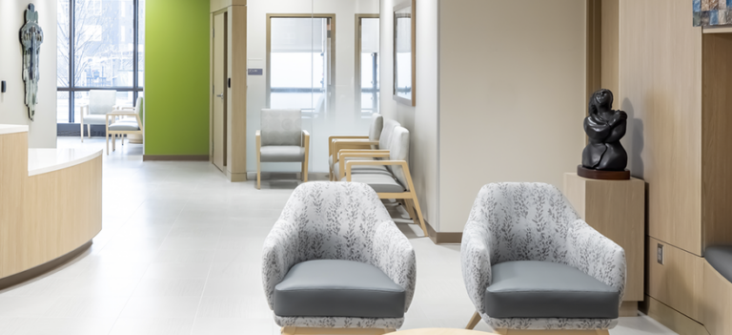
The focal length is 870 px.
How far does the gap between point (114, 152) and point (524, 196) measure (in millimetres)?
11820

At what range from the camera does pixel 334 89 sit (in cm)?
1170

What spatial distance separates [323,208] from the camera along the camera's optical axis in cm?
486

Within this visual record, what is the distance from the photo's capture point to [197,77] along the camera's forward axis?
45.6ft

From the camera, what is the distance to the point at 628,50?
5.66 meters

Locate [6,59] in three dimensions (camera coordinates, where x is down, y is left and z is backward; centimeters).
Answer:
(-121, 402, -945)

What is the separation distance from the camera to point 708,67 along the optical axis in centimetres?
478

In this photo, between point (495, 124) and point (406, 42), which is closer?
point (495, 124)

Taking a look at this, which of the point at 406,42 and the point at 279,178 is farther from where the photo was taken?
the point at 279,178

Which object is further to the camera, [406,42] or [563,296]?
[406,42]

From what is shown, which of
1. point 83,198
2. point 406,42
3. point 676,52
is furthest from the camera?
point 406,42

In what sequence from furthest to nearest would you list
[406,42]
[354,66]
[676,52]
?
[354,66], [406,42], [676,52]

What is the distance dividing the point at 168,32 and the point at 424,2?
668cm

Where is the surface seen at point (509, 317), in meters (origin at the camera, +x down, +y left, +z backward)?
(0.71, -0.68, -4.19)

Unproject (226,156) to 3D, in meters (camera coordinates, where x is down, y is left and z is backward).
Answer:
(-0.17, 2.04, -12.52)

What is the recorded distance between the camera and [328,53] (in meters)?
11.7

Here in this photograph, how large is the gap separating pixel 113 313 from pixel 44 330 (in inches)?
19.3

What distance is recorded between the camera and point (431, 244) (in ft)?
25.3

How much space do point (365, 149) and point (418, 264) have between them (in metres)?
3.90

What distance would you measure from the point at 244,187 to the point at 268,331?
6413 mm

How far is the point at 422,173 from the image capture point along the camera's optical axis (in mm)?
8392

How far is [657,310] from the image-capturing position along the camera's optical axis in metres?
5.34

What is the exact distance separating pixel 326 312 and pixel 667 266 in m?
2.27
